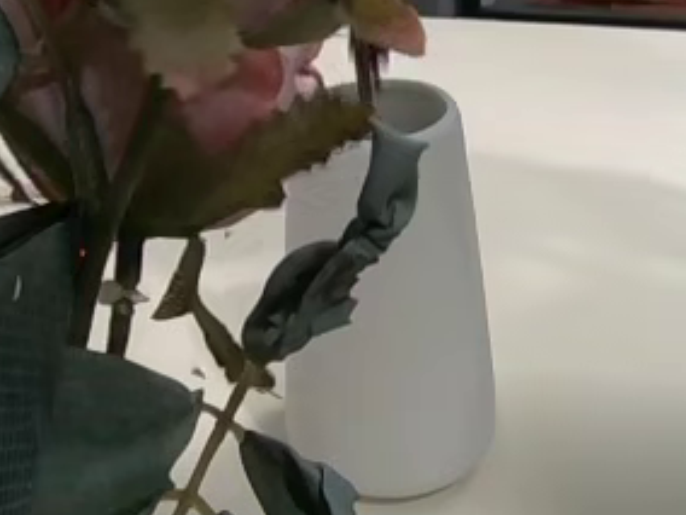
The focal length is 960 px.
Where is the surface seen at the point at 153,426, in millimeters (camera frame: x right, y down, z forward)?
(-24, 21, 123)

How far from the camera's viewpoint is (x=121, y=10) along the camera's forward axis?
0.319ft

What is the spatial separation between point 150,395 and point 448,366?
0.233m

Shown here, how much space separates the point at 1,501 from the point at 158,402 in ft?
0.151

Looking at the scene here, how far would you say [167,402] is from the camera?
0.125 m

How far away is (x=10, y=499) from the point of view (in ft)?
0.263

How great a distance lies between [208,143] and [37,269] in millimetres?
30

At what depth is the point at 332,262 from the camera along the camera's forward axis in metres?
0.127

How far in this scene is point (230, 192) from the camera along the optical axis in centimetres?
11.2

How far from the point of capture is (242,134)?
110mm

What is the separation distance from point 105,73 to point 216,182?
0.018 m

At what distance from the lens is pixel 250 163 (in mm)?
111

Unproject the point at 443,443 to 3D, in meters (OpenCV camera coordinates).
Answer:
(0.037, 0.068, 0.358)

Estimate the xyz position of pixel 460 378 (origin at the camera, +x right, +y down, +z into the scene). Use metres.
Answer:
(0.043, 0.043, 0.351)

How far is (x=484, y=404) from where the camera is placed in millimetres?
368

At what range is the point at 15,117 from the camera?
108mm
